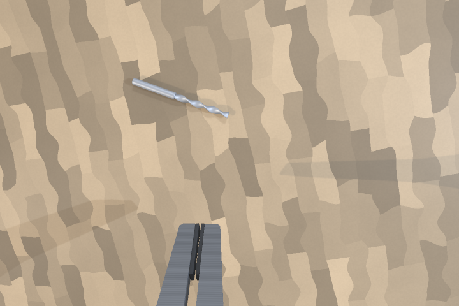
### Along the approach axis, how far is the drill bit at pixel <176, 96> ahead of the jaws (centimeters)?
5.0 centimeters.

### The drill bit at pixel <176, 96>, left or right of the fingertips, and how much (centimeters)?
Left 1.4 centimeters.

### How far away along the pointing direction is the spot at <108, 54> from the gripper fingertips (centimeters)?
6.5 centimeters.

### Find the left/right offset of the spot at <326, 43> relative to the tips of the gripper. In centimeters, please.
Right 5.3 centimeters.

### Is the spot at <391, 90> less than 20 centimeters away from the gripper tips or not? Reply YES or NO.
YES.

### Depth to the spot at <326, 43>, please. In centimeters, please.
11.8 centimeters.

